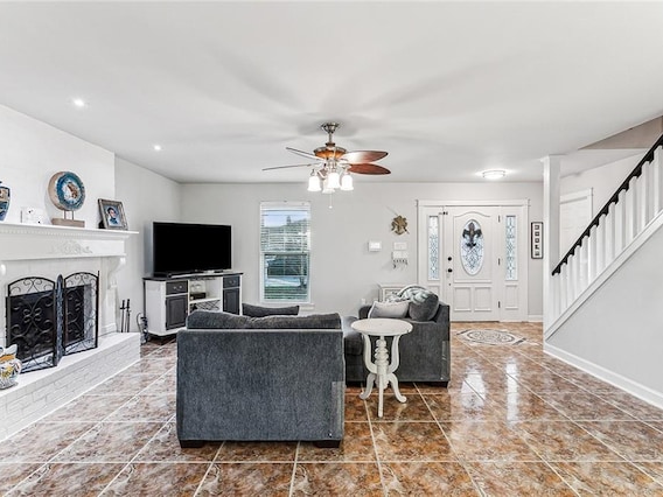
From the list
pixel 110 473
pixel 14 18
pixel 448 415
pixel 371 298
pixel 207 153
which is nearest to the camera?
pixel 14 18

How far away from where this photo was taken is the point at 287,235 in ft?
21.5

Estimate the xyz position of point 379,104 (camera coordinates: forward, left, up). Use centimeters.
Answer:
(294, -40, 120)

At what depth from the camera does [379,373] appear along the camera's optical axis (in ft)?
9.97

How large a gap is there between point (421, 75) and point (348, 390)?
282 centimetres

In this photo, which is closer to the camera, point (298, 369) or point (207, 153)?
point (298, 369)

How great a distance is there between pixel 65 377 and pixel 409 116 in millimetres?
3855

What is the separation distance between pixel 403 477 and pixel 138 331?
4390 millimetres

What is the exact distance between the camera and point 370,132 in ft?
12.0

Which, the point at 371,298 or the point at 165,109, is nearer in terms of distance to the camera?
the point at 165,109

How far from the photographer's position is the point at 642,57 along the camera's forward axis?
2.25 meters

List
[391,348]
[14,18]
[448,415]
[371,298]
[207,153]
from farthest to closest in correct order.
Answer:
[371,298], [207,153], [391,348], [448,415], [14,18]

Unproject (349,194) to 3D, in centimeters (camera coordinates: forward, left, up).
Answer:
(646, -33, 99)

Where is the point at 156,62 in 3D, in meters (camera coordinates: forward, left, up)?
(2.29, 1.12, 1.20)

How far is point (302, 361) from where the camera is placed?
240cm

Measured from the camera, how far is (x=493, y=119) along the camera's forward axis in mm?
3311

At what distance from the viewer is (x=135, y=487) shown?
2076 millimetres

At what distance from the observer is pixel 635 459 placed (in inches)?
90.0

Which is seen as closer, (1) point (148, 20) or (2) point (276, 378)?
(1) point (148, 20)

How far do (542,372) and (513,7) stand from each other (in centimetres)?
362

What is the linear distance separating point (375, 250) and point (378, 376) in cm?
358

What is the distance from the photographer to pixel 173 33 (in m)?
1.98

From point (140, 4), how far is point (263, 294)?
17.3 feet
